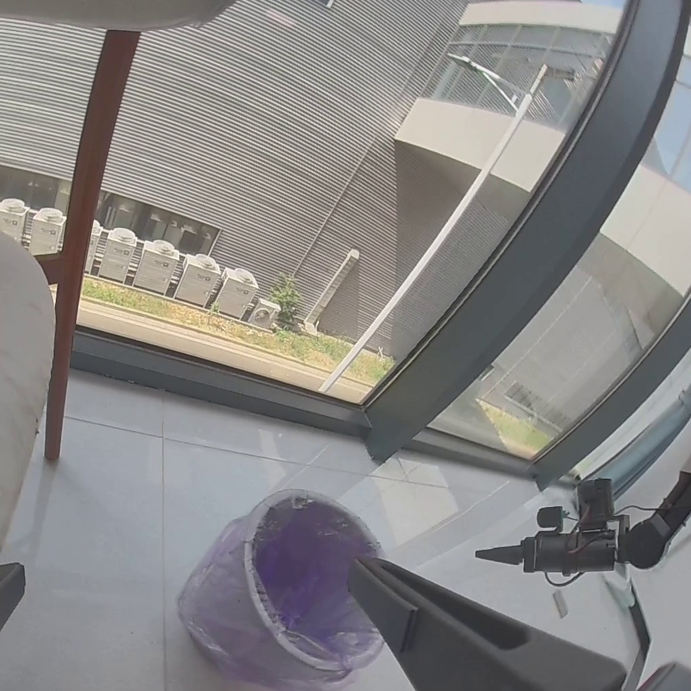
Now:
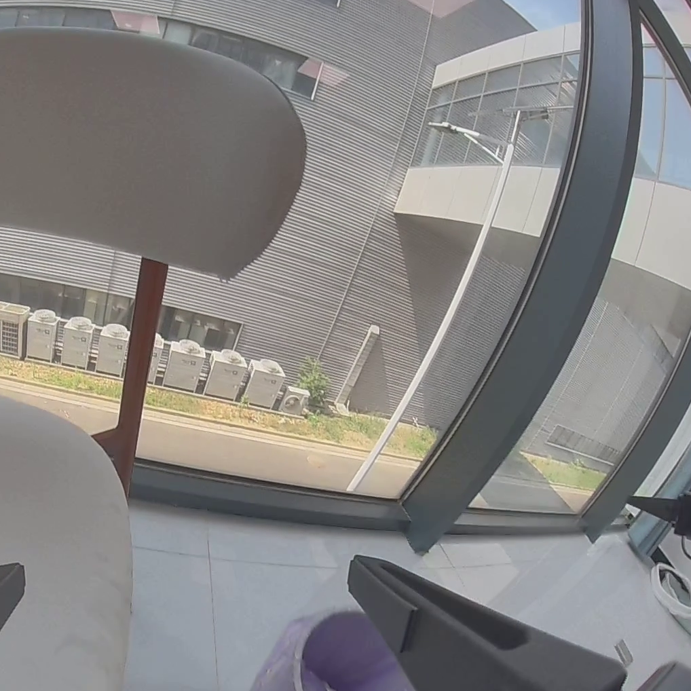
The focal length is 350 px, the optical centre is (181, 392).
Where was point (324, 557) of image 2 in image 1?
[281, 451]
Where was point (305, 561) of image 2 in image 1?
[261, 451]
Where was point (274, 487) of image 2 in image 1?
[237, 374]
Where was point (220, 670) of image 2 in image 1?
[166, 555]
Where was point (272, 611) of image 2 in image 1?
[224, 499]
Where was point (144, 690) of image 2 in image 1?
[83, 573]
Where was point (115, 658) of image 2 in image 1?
out of view
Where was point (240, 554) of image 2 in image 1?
[195, 437]
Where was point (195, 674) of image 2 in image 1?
[139, 558]
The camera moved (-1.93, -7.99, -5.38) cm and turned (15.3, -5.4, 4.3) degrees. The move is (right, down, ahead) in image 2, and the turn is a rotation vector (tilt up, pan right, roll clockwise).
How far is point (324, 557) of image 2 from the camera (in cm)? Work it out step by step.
Same point in image 1: (281, 451)
Lens distortion: too large to triangulate
Estimated depth ~ 77.1 cm
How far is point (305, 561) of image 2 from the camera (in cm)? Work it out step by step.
Same point in image 1: (261, 451)
Lens distortion: too large to triangulate
Estimated depth ~ 75.5 cm
